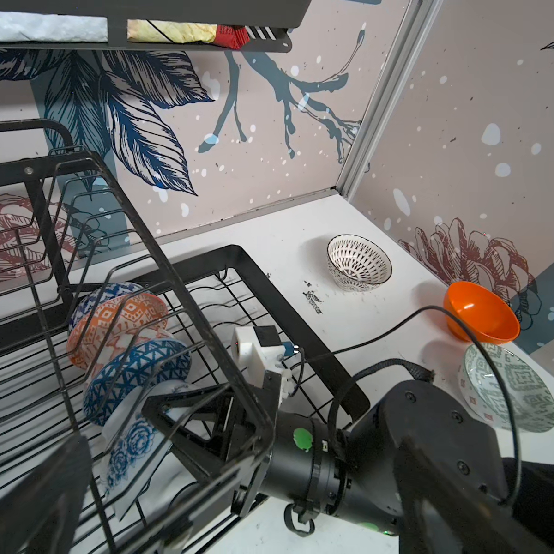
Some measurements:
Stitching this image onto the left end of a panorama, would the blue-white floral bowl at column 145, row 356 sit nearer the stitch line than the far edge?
no
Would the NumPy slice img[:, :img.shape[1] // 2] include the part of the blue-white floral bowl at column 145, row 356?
yes
